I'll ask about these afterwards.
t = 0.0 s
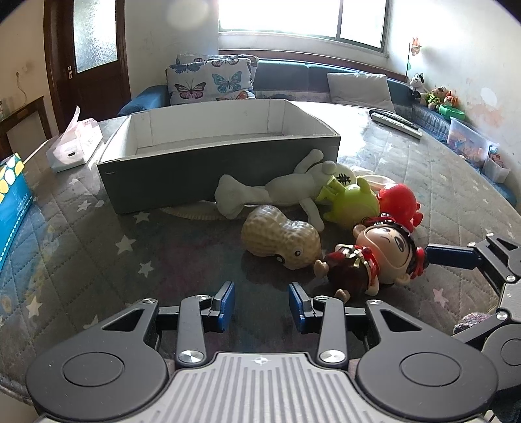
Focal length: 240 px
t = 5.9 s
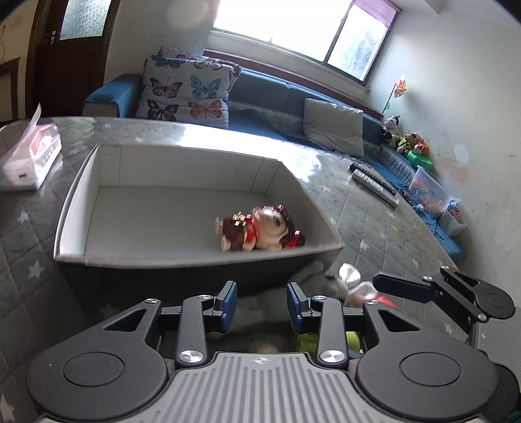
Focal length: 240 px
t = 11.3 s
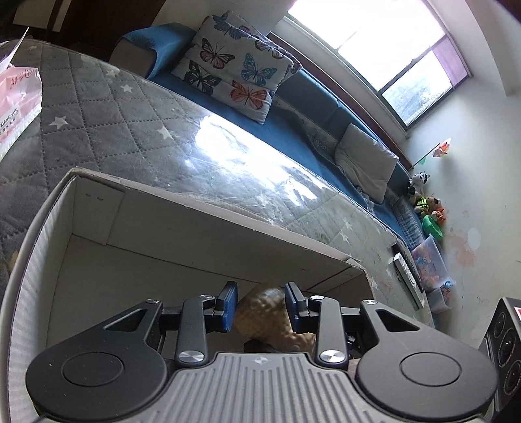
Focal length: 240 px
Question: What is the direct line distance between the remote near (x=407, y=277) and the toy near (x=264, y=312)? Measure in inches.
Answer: 20.3 inches

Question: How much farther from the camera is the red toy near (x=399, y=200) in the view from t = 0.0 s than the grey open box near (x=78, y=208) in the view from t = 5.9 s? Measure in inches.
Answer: 1.9 inches

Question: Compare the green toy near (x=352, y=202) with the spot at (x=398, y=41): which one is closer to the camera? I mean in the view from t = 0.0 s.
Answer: the green toy near (x=352, y=202)

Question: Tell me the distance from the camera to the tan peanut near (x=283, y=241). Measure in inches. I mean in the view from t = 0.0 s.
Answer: 7.6 inches

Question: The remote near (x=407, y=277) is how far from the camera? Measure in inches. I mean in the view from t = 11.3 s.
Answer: 20.1 inches

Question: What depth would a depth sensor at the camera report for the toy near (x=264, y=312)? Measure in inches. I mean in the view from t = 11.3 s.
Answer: 5.7 inches

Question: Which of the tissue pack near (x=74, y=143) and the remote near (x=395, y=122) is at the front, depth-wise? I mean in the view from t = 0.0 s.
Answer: the tissue pack

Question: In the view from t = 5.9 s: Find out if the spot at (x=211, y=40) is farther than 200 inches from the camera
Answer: no

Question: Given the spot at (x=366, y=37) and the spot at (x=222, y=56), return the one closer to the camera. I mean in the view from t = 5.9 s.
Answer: the spot at (x=222, y=56)

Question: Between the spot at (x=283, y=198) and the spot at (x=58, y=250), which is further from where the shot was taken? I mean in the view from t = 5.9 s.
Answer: the spot at (x=283, y=198)

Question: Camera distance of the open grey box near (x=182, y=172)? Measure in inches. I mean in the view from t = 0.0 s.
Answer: 9.3 inches

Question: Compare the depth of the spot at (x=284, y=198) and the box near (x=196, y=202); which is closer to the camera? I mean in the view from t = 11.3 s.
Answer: the box near (x=196, y=202)

